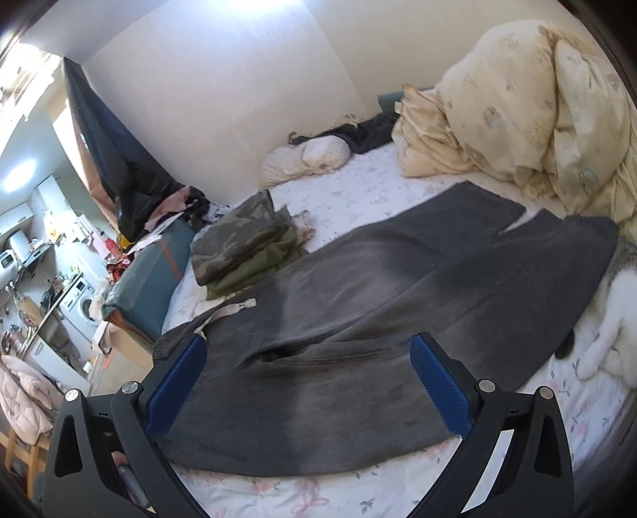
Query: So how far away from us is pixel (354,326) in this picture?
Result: approx. 37.9cm
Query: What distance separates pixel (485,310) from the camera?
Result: approx. 28.2cm
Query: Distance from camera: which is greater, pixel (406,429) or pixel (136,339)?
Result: pixel (136,339)
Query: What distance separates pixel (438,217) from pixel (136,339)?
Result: approx. 84.6cm
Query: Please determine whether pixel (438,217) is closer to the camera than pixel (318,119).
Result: yes
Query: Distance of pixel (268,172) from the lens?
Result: approx. 137.7cm
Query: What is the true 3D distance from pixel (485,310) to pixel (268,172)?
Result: approx. 135.1cm
